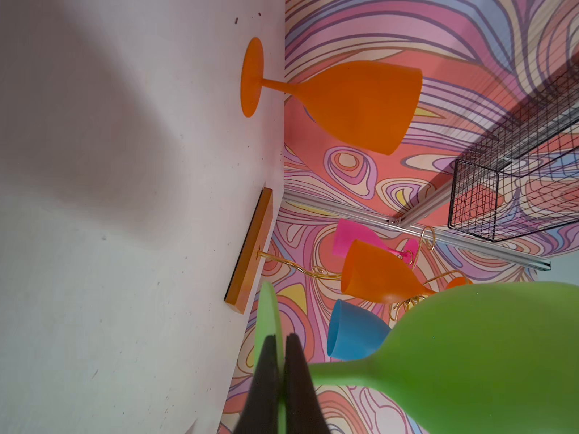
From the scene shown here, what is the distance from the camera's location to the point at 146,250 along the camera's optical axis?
152 millimetres

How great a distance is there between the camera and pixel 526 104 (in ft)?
1.439

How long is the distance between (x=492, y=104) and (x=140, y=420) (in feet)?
2.146

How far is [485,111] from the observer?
1.545 ft

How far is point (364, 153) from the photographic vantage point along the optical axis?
0.652m

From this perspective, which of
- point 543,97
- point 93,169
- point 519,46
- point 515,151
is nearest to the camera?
point 93,169

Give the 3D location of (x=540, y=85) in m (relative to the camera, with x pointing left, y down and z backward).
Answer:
(-0.397, -0.197, -0.408)

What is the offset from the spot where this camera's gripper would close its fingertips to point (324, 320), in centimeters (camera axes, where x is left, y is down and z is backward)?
(-11.8, 27.1, -72.2)

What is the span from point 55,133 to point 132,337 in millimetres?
132

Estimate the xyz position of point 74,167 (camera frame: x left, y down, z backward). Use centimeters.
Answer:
(8.6, -1.9, -9.1)

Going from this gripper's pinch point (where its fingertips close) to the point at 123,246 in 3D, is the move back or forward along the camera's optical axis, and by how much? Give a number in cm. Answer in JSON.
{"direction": "forward", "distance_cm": 3.6}

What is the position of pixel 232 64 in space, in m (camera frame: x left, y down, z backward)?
(0.051, -0.127, -0.211)

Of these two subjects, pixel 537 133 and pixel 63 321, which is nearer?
pixel 63 321

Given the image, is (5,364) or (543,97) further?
(543,97)

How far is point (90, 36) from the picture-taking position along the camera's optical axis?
0.280 feet

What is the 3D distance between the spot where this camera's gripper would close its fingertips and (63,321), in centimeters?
9.5

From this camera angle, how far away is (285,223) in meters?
0.929

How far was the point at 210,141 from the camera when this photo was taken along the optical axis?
0.205 metres

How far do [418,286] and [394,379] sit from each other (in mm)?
305

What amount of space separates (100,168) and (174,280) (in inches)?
4.74

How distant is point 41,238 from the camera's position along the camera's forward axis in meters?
0.085

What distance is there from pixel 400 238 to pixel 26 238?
980 millimetres

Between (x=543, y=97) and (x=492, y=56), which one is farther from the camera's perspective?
(x=543, y=97)

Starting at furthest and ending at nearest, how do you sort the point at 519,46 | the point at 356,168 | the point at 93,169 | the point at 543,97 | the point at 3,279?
the point at 356,168 > the point at 543,97 > the point at 519,46 > the point at 93,169 > the point at 3,279

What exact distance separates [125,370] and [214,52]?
22.0cm

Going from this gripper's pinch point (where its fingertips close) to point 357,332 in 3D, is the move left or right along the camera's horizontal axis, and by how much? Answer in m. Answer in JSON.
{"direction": "right", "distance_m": 0.108}

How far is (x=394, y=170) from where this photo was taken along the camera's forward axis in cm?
69.0
